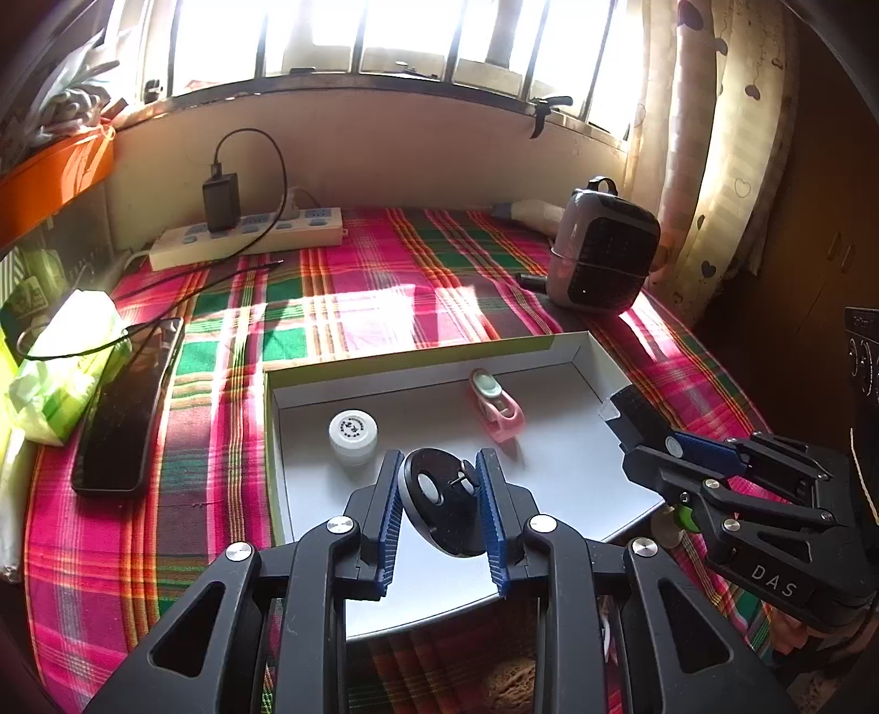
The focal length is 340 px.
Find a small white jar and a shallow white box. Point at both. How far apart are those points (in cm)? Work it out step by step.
Small white jar: at (352, 433), depth ≈ 17.8 cm
Shallow white box: at (604, 362), depth ≈ 24.6 cm
Gap across the image ≈ 18.2 cm
Depth gap = 24.6 - 17.8 = 6.8 cm
Distance = √(gap across the image² + depth gap²) = √(18.2² + 6.8²) = 19.4 cm
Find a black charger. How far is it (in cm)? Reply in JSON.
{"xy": [221, 200], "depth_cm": 29.5}
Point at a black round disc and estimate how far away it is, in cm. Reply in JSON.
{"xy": [439, 507], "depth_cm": 9.8}
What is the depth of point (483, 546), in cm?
10.4
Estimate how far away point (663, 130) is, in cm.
35.6
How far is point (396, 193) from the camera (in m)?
0.478
